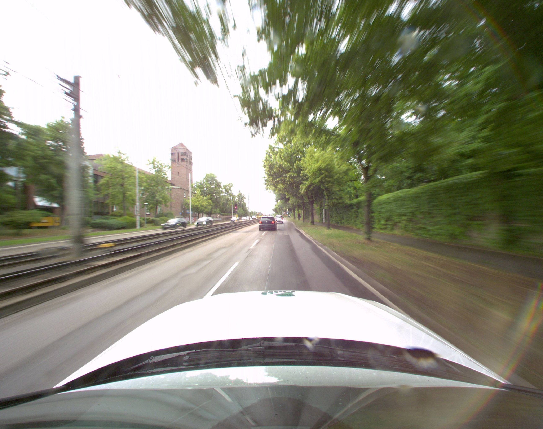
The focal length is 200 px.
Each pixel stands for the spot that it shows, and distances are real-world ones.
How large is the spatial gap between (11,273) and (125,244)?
5927 mm

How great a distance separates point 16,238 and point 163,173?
93.0 feet

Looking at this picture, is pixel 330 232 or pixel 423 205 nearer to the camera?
pixel 423 205

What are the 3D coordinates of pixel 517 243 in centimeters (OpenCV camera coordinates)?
(760, 93, 637)

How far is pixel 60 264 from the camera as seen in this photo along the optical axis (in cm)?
711

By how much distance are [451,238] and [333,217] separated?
17649 millimetres

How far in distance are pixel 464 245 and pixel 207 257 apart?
380 inches

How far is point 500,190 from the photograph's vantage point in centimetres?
664

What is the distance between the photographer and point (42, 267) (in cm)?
588

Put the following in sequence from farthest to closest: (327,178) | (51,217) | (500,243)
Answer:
(51,217), (327,178), (500,243)

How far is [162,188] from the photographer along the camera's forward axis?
43.3 m

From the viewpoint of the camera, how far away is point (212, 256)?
7548 millimetres

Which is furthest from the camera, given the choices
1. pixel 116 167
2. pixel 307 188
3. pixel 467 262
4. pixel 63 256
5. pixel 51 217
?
pixel 116 167

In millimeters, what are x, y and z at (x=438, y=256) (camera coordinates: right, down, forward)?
(4991, 1293, 6228)

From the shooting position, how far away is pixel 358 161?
32.0 ft

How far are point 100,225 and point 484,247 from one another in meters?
37.8

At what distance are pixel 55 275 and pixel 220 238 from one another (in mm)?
8079

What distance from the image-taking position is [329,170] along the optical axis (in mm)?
15502

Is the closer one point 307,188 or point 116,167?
point 307,188

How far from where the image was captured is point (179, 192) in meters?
53.6

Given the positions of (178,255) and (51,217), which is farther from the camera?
(51,217)

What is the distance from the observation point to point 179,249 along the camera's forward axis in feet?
29.6

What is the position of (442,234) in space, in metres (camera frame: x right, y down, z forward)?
(7.57, 0.97, 9.19)
